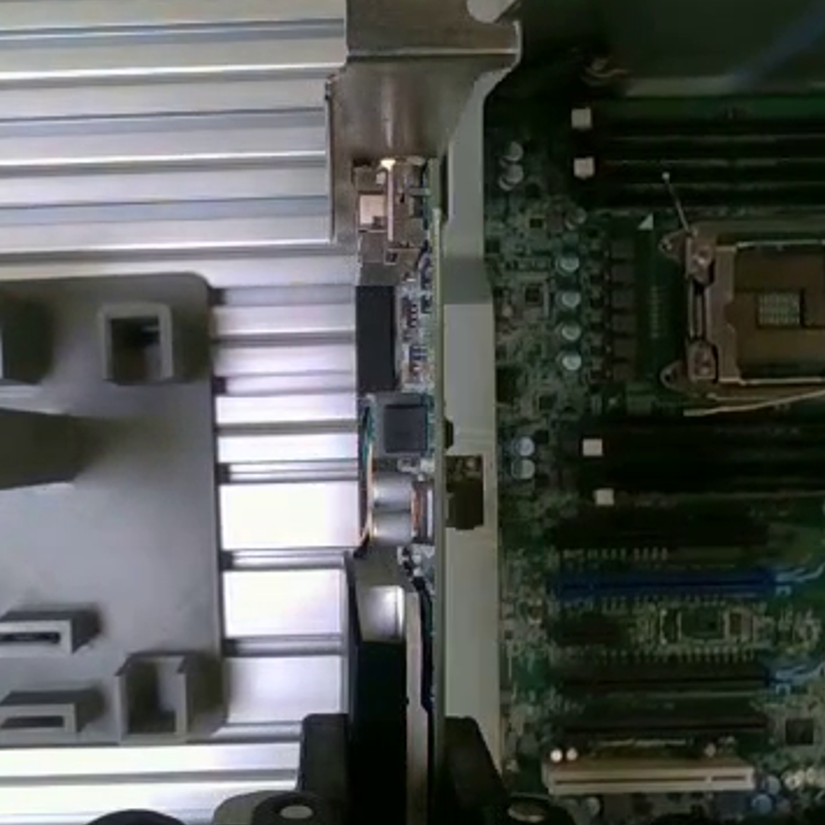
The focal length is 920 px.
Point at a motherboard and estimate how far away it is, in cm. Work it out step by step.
Pixel: (782, 312)
Opposite edges: (776, 99), (782, 814)
Apparent size = √((782 − 776)² + (814 − 99)²) = 715 px
Physical size ≈ 30.3 cm
Depth = focal length × physical size ÷ apparent size = 920 × 30.3 ÷ 715 = 39.0 cm
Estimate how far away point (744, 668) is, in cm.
39.0
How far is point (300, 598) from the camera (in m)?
0.41
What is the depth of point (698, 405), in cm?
38.9
